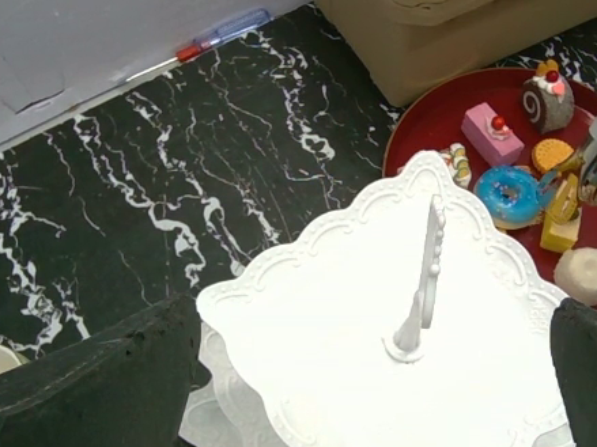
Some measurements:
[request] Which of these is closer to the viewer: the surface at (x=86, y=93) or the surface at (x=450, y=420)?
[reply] surface at (x=450, y=420)
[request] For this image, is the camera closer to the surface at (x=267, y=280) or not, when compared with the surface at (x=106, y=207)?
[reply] Yes.
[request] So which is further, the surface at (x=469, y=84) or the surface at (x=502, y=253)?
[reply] surface at (x=469, y=84)
